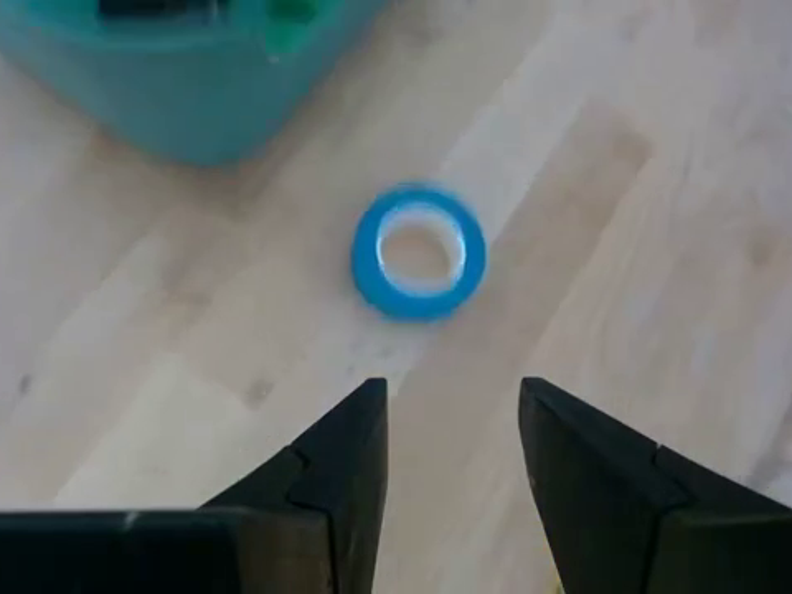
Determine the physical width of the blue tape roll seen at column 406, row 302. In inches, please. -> 2.6 inches
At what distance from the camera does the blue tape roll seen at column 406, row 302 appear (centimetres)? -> 24.6 centimetres
